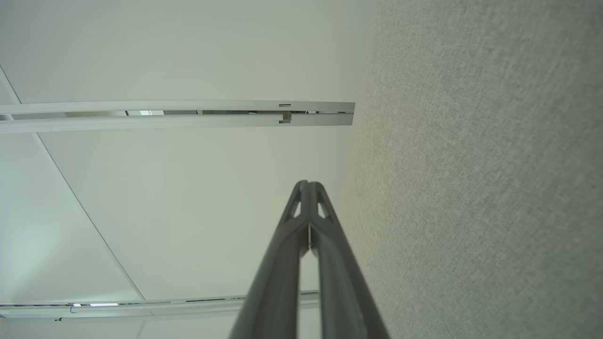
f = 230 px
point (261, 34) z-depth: 44.8cm
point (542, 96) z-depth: 11.4cm
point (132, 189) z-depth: 56.1cm
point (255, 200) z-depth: 58.6cm
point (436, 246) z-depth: 20.0cm
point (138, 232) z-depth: 61.6cm
